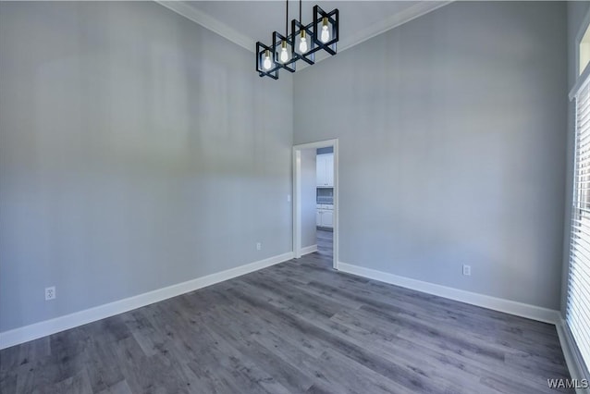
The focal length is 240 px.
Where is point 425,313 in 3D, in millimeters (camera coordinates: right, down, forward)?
(1450, 1296, 2675)

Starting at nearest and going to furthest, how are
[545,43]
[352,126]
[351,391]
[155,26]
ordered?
1. [351,391]
2. [545,43]
3. [155,26]
4. [352,126]

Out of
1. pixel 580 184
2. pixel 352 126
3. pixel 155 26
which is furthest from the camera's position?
pixel 352 126

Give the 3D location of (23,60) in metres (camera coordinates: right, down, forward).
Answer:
(-2.44, -1.23, 2.18)

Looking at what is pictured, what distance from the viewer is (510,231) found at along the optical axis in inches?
104

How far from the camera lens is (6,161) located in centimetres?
210

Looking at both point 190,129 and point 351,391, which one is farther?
point 190,129

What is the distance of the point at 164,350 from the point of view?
6.84 ft

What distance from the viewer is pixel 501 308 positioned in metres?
2.69

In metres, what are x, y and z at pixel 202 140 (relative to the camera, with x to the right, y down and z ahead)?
(-1.32, -0.81, 3.43)

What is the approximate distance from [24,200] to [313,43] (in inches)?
116

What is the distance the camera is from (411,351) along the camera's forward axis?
6.74ft

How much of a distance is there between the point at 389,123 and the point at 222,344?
3.42m

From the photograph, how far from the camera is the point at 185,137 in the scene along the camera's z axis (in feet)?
10.7

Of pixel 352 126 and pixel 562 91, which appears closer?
pixel 562 91

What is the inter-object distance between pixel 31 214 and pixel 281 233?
10.7 ft

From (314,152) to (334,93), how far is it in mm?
1468

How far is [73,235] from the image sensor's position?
2.43 meters

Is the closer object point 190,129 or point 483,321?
point 483,321

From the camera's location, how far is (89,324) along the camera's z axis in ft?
8.19

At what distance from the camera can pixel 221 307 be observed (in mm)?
2849

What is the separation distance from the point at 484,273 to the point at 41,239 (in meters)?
4.64

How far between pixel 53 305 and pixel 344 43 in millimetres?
4978
